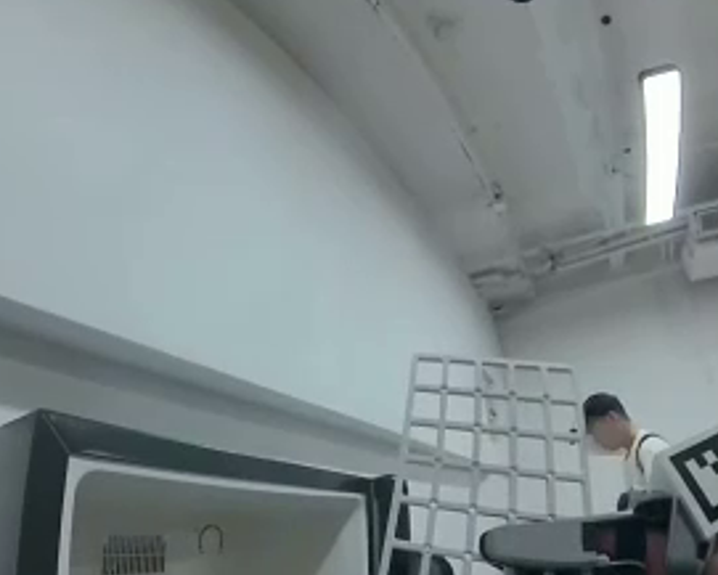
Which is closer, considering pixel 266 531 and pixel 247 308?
pixel 266 531

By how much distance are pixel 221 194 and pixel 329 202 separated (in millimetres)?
605

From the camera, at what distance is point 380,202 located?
2.09m

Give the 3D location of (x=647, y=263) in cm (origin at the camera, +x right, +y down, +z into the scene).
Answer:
(256.6, -31.3, 335.6)

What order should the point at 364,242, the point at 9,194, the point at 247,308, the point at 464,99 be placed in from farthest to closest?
the point at 464,99
the point at 364,242
the point at 247,308
the point at 9,194

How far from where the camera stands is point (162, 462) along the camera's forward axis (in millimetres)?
203

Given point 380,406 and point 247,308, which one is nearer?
point 247,308

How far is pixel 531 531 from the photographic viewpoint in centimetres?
23.3

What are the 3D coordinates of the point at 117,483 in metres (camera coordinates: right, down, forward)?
(-0.142, 0.112, 0.188)

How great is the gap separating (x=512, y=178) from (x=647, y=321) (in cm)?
181.7

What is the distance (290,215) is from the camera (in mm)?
1320

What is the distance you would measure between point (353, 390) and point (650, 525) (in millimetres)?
1145

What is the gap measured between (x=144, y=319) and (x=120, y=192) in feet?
0.95

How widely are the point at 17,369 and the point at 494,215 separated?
2.80 meters

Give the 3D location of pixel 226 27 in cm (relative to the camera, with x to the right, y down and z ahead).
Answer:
(-45.8, -101.2, 141.1)

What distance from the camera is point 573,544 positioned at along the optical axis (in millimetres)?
215

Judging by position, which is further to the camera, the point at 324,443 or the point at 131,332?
the point at 324,443

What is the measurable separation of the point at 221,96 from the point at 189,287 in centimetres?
71.8

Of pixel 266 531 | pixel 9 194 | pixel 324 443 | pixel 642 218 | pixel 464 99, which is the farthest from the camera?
pixel 642 218

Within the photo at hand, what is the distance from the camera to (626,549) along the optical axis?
0.20 metres

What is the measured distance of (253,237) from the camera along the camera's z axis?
1.12m

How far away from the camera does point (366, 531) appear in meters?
0.42

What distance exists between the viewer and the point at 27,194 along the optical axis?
23.10 inches
